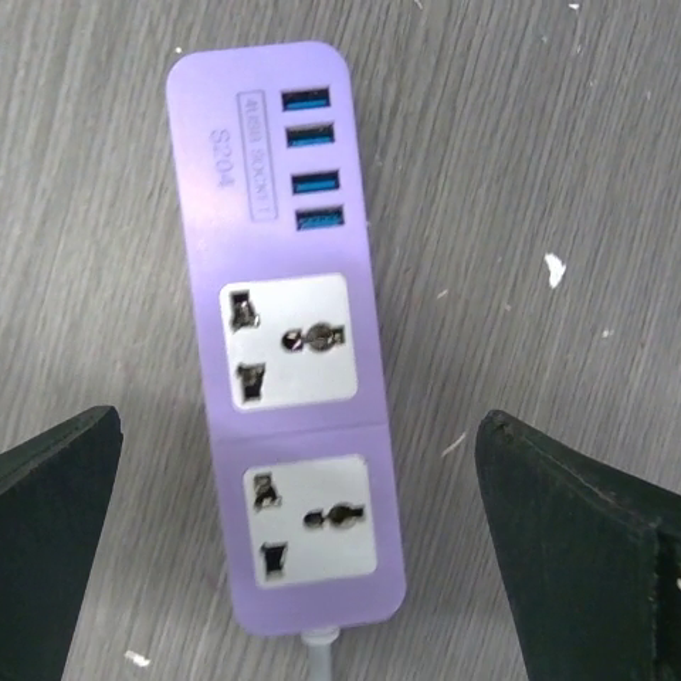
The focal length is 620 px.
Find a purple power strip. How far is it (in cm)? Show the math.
Pixel: (230, 85)
Endpoints: (252, 47), (326, 625)
Size in pixels = √((326 - 252)² + (625 - 47)²) = 583 px
True size ≈ 15.5 cm
Depth = focal length × true size / size in pixels = 620 × 15.5 / 583 = 16.5 cm
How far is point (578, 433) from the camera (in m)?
0.200
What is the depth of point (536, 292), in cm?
19.6
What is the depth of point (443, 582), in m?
0.201
